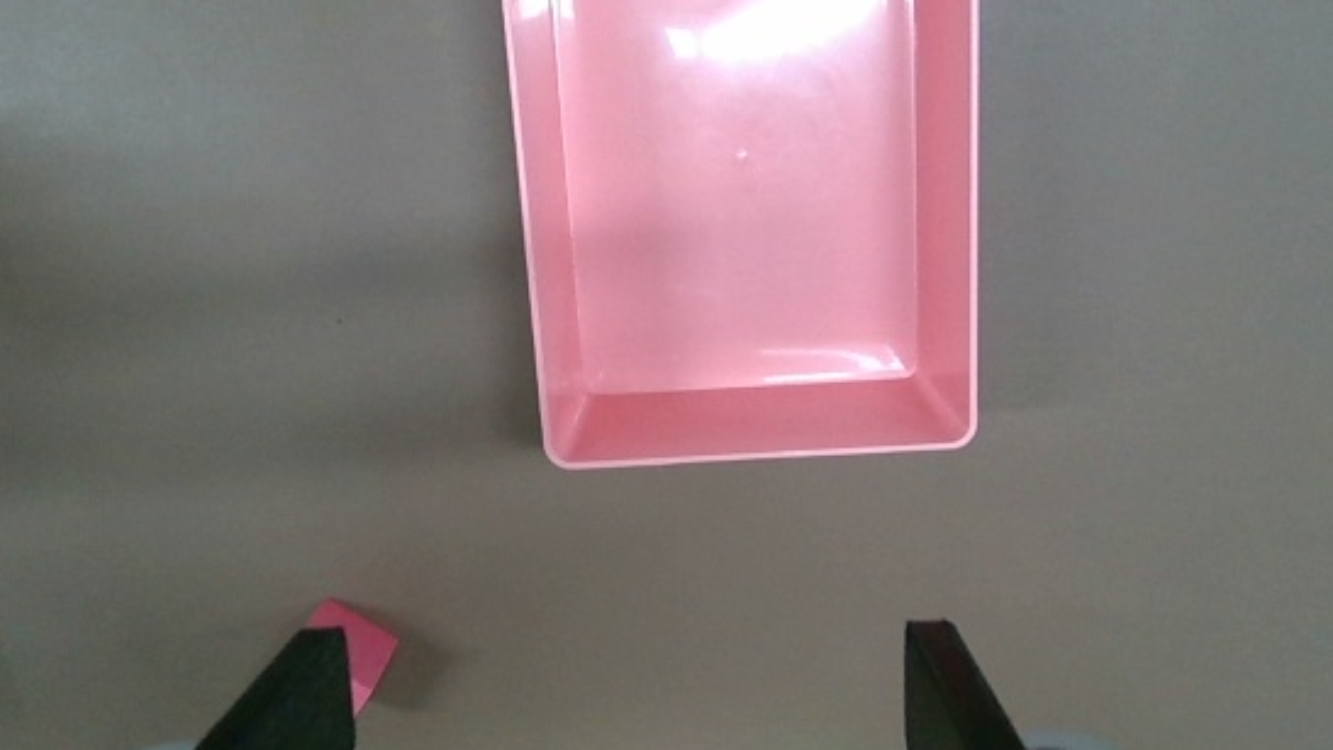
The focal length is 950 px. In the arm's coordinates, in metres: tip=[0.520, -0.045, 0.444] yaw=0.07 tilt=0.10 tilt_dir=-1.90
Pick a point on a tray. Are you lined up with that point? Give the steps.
Tray: at (527, 193)
Spot straight below the gripper: (692, 244)
Offset right in the picture ~ -0.087 m
Offset up in the picture ~ 0.042 m
Picture right, in the arm's axes = (cos(yaw), sin(yaw)) = (cos(0.07), sin(0.07)) = (0.998, 0.070)
Picture up, in the arm's axes = (-sin(yaw), cos(yaw)) = (-0.070, 0.998)
Move = offset right * picture right + offset up * picture up = -0.087 * (0.998, 0.070) + 0.042 * (-0.070, 0.998) = (-0.090, 0.036) m
New position = tip + move = (0.520, -0.045) + (-0.090, 0.036) = (0.430, -0.009) m
Length of the move = sqrt((-0.090)**2 + 0.036**2) = 0.097 m
Lined up (within 0.02 m)? 0.097 >= 0.02, so no
